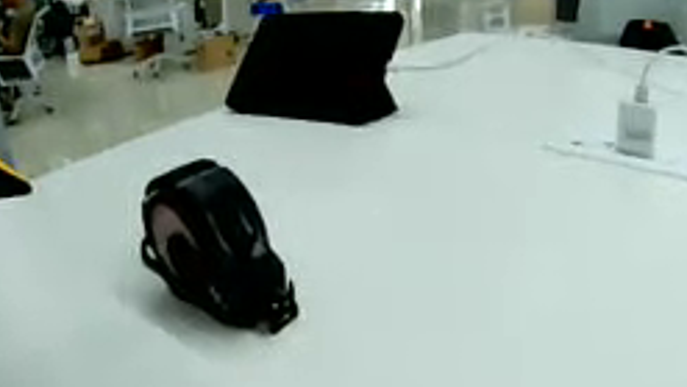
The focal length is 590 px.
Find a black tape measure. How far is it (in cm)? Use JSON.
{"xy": [209, 249], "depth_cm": 31.9}
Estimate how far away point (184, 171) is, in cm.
33.6
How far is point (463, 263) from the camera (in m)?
0.379
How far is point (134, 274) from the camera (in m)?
0.399
